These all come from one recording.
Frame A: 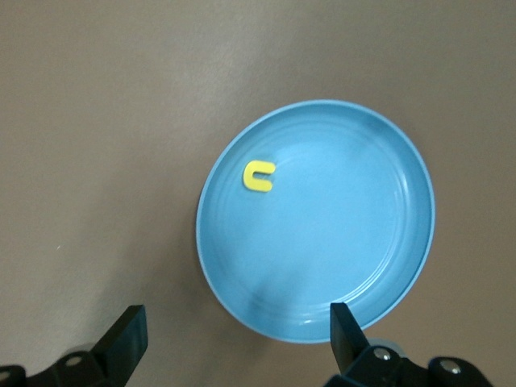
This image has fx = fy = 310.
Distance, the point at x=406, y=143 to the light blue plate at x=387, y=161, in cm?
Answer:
2.1 cm
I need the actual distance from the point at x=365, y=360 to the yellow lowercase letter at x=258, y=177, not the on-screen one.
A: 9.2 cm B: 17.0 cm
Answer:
B
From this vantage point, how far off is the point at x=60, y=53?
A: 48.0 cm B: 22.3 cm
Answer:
B
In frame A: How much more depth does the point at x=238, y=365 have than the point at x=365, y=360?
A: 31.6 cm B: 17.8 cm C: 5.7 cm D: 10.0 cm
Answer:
B
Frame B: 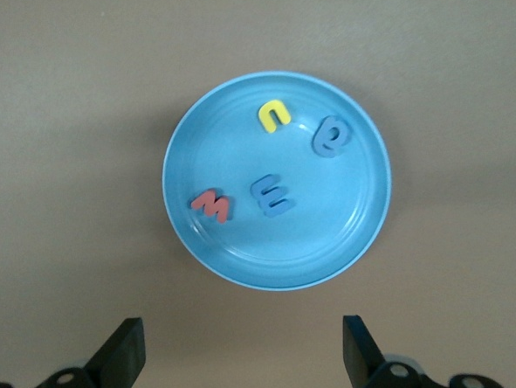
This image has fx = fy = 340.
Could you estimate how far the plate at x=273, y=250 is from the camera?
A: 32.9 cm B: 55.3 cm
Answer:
A
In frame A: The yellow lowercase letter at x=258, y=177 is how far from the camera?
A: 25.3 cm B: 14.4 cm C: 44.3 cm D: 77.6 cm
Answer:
A
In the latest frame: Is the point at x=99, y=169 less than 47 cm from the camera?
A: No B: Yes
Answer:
B
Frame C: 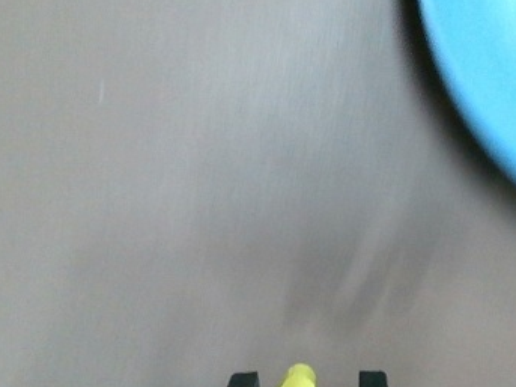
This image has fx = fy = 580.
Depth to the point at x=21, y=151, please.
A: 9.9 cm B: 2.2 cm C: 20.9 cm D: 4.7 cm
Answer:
C
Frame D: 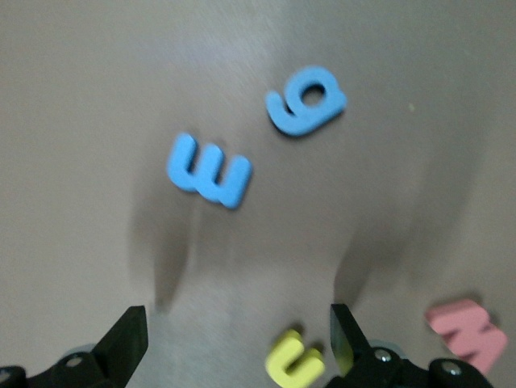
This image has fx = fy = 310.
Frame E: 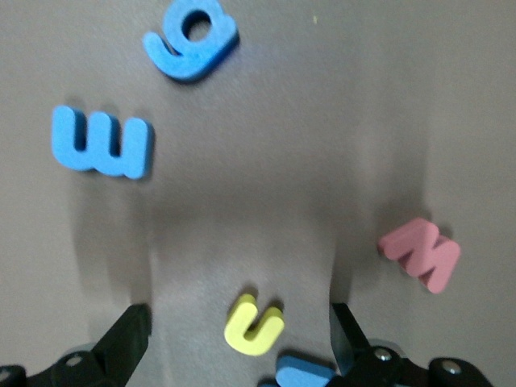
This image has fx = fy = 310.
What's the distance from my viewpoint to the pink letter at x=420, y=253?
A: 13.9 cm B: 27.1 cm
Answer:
A
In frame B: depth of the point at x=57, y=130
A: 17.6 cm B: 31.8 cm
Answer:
B
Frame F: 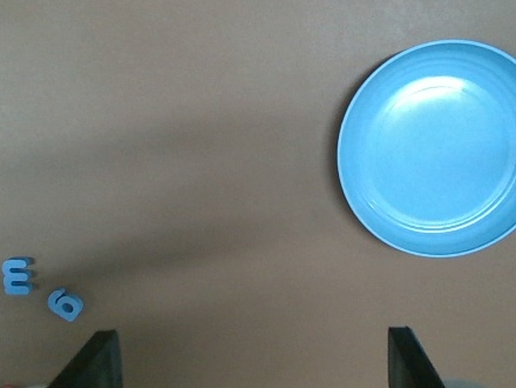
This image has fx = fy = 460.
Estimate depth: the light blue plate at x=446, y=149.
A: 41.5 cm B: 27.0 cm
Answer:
A
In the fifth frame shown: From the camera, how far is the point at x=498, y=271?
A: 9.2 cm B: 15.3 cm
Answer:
B
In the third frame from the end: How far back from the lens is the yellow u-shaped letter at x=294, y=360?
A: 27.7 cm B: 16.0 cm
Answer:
B
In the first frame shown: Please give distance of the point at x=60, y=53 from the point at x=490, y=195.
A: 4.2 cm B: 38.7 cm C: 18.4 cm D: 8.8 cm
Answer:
B
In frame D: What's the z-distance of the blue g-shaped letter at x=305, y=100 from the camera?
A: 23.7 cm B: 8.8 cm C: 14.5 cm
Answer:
C
